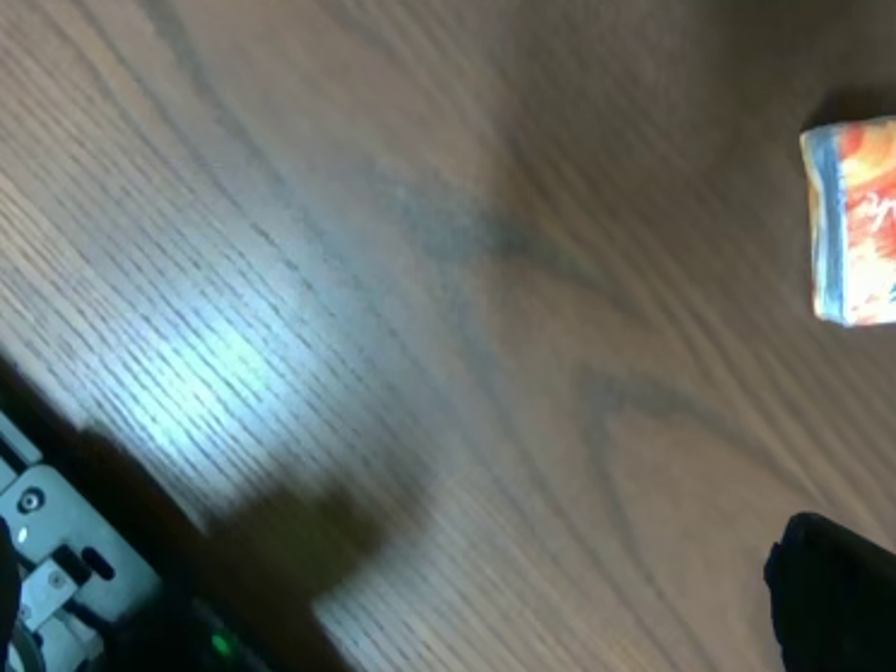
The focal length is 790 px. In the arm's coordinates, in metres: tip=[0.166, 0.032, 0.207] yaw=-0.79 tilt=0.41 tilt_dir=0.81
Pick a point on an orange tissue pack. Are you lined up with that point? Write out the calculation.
Orange tissue pack: at (892, 164)
Where the gripper would land: (390, 342)
Gap right in the image ≈ 0.175 m
Gap up in the image ≈ 0.069 m
Image right, in the arm's axes = (cos(yaw), sin(yaw)) = (cos(-0.79), sin(-0.79)) = (0.704, -0.710)
Image up, in the arm's axes = (-sin(yaw), cos(yaw)) = (0.710, 0.704)
Move = gap right · image right + gap up · image up = 0.175 · (0.704, -0.710) + 0.069 · (0.710, 0.704) = (0.172, -0.076) m
New position = tip + move = (0.166, 0.032) + (0.172, -0.076) = (0.338, -0.044) m
Distance to move = √(0.172² + (-0.076)²) = 0.188 m
Lined up (within 0.02 m)? 0.188 ≥ 0.02, so no
